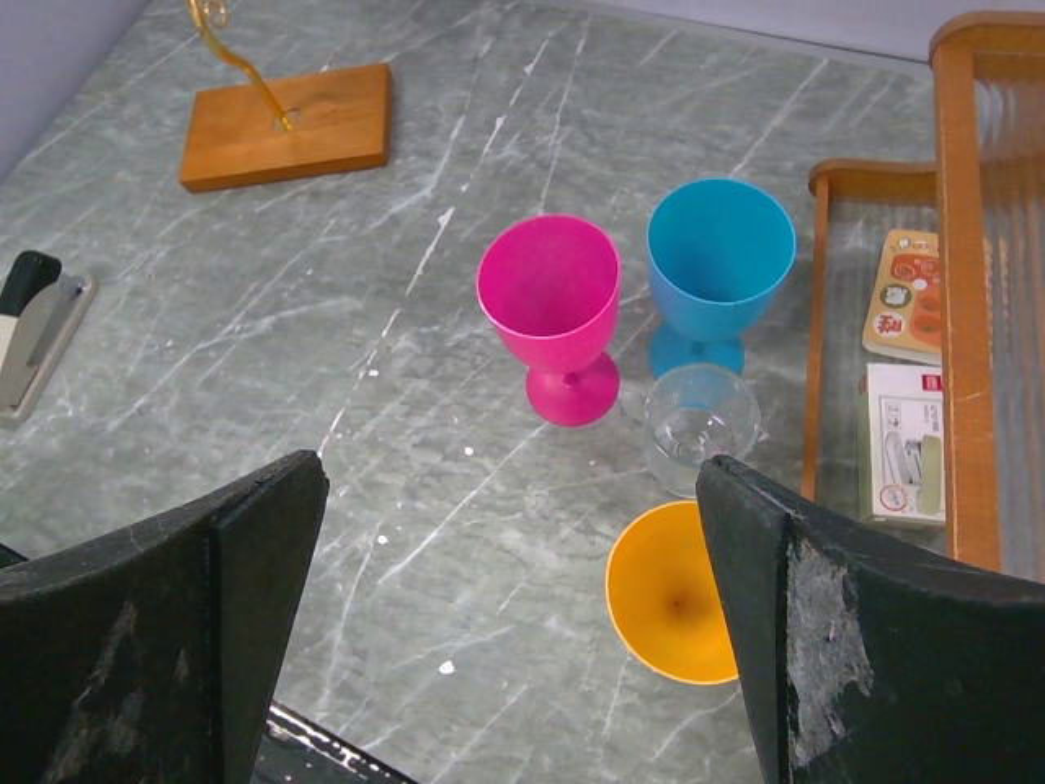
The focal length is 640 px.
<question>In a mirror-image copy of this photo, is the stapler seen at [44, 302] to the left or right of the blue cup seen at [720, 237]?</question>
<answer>Right</answer>
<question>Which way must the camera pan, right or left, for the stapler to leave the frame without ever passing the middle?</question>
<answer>Right</answer>
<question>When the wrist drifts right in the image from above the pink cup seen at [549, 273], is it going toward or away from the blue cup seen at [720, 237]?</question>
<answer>Toward</answer>
